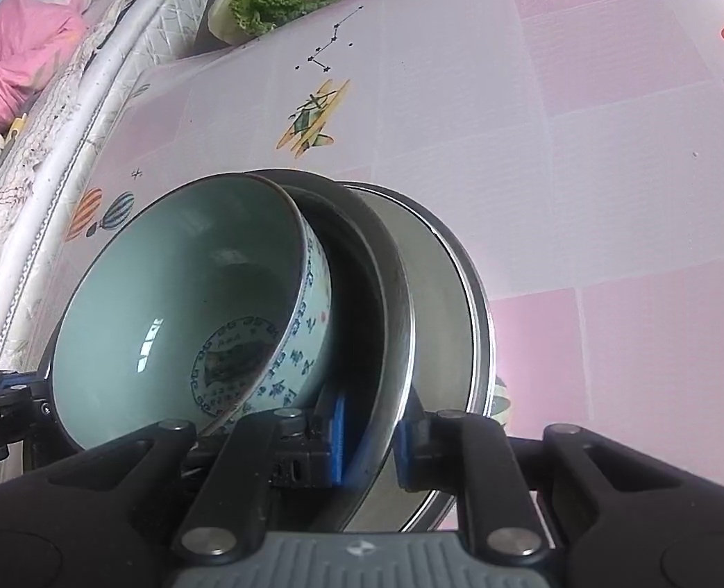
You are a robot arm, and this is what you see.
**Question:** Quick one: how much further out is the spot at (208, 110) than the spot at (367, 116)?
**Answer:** approx. 106 millimetres

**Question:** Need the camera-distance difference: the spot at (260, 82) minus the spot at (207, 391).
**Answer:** approx. 215 millimetres

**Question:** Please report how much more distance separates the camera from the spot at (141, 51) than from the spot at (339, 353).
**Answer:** approx. 606 millimetres

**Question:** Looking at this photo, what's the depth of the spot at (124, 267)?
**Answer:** approx. 186 millimetres

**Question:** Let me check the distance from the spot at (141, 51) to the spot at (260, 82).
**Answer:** approx. 497 millimetres

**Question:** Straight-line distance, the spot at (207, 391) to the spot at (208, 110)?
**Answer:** approx. 316 millimetres

